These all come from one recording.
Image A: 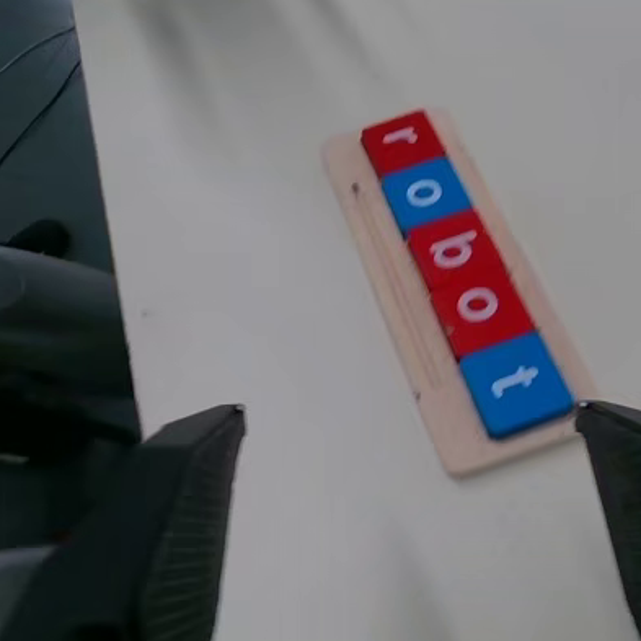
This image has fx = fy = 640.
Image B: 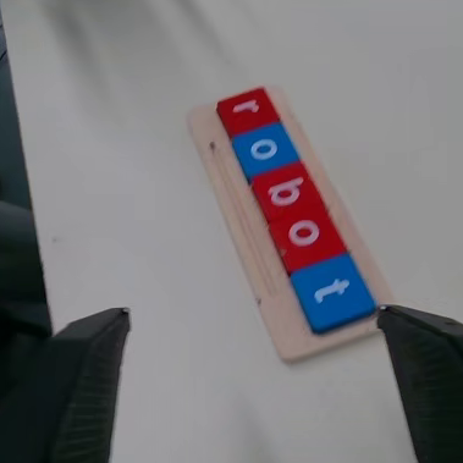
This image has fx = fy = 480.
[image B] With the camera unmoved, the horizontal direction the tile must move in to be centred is left.
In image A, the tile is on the right.
